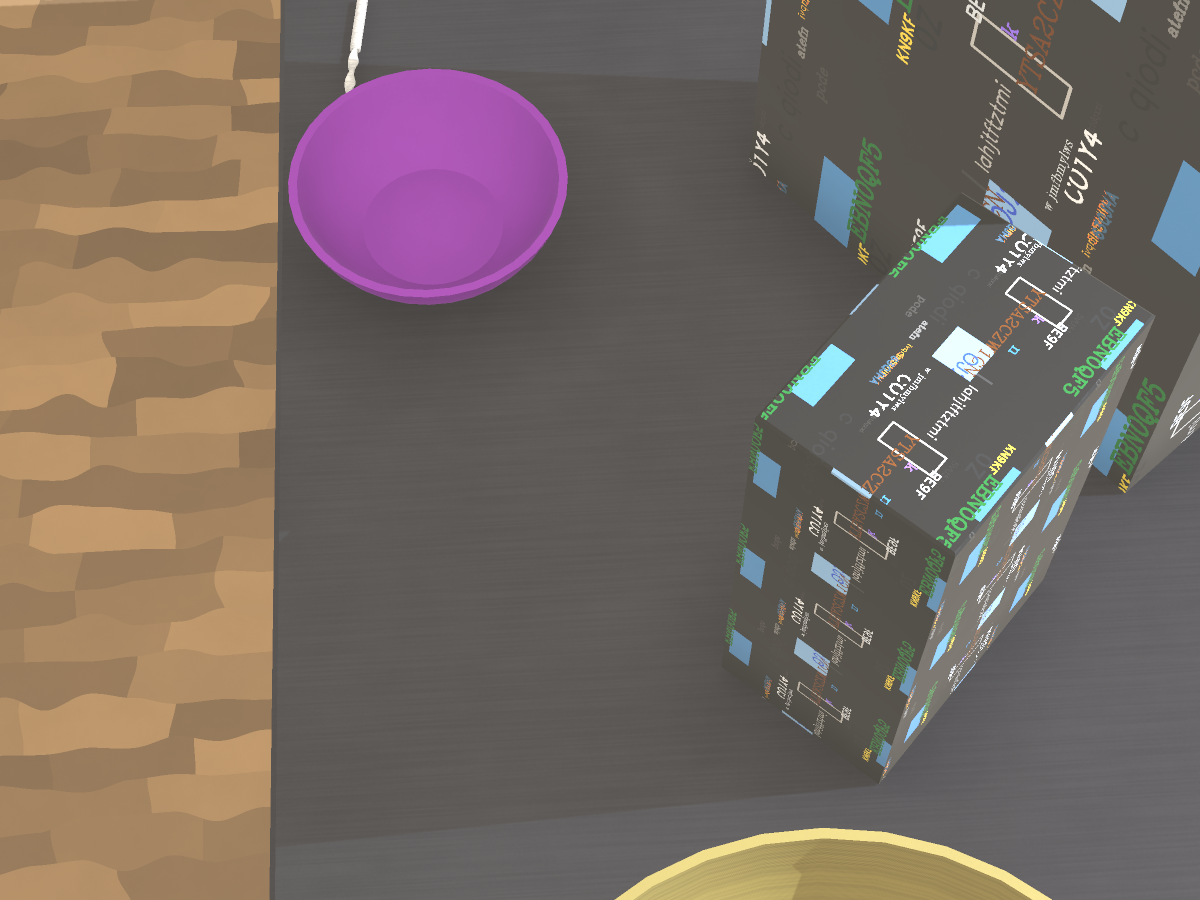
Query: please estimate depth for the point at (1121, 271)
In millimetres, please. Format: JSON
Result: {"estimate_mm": 657}
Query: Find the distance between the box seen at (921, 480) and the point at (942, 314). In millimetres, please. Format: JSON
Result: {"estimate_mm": 50}
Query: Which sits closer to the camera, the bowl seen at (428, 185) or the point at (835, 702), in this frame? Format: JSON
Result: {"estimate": "point at (835, 702)"}
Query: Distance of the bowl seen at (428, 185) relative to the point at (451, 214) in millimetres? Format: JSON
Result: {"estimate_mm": 15}
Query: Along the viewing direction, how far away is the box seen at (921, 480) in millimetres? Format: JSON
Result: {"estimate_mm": 552}
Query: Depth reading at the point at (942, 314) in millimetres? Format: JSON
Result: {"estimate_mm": 575}
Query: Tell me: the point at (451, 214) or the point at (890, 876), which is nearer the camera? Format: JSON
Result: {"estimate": "point at (890, 876)"}
